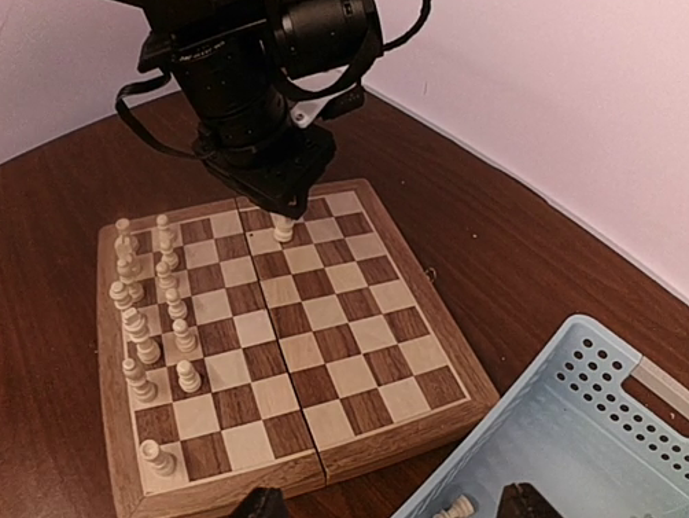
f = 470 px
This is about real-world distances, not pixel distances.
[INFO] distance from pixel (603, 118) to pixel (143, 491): 0.58 m
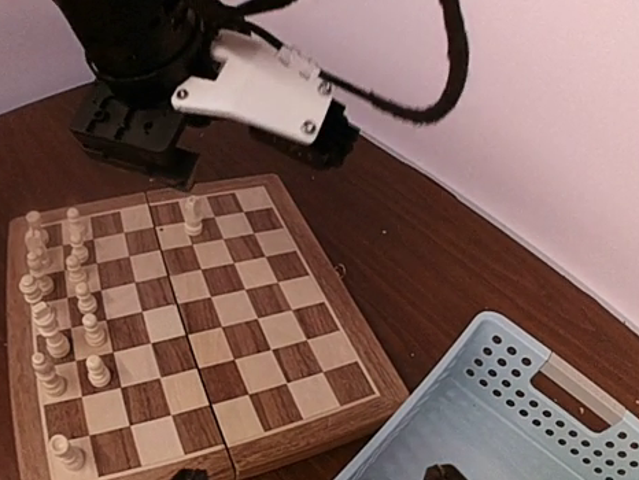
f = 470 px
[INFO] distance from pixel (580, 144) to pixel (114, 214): 0.50 m
